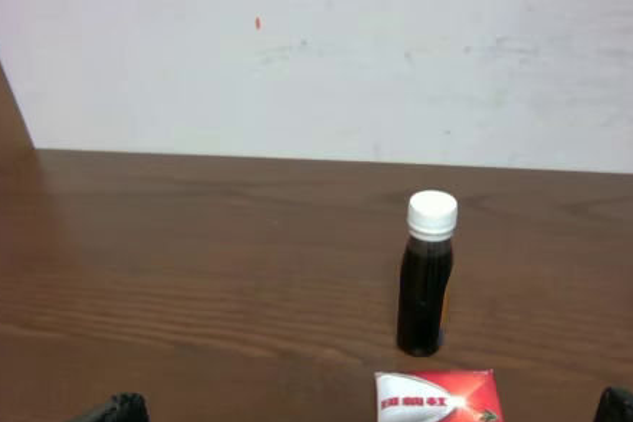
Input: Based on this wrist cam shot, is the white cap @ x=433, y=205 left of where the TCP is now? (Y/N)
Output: N
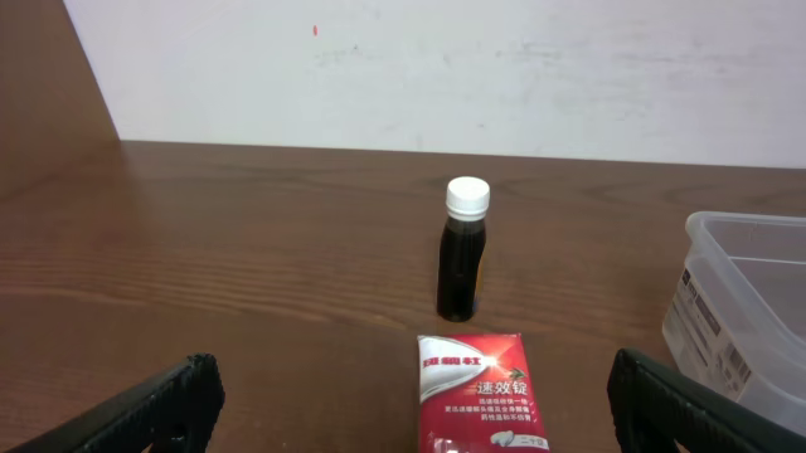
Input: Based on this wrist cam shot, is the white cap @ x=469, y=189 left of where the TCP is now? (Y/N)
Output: N
